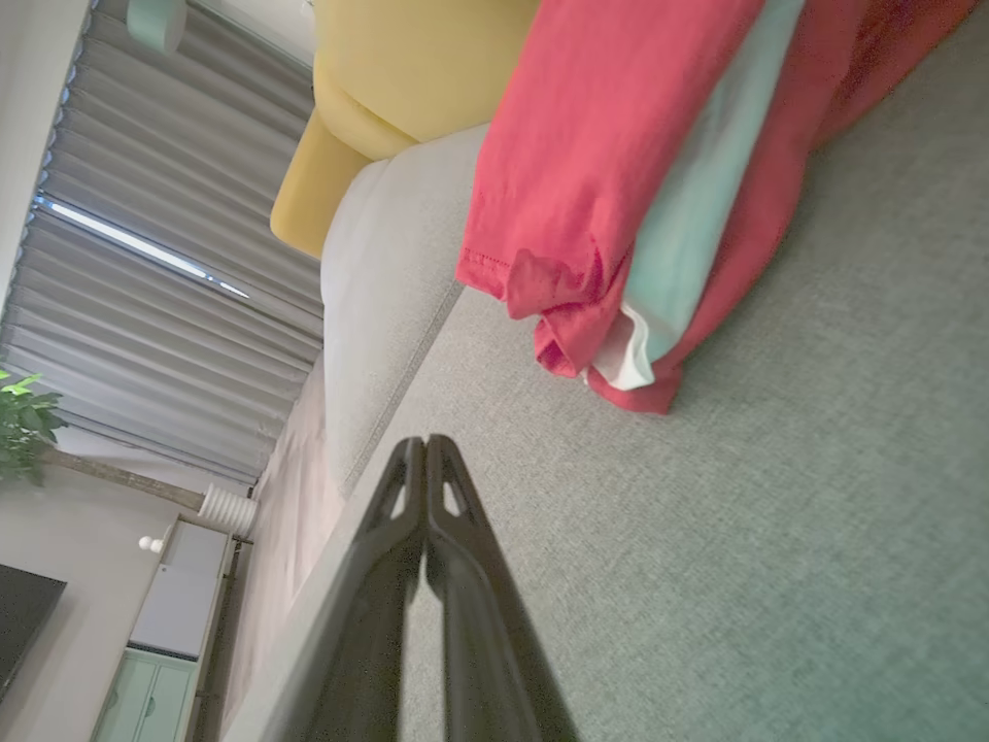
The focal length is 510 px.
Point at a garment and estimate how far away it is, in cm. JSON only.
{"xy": [678, 240], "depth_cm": 15.4}
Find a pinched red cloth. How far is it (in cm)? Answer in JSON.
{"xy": [622, 58], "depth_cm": 15.1}
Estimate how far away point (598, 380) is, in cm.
18.2
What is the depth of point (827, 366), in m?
0.132
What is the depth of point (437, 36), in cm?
60.0
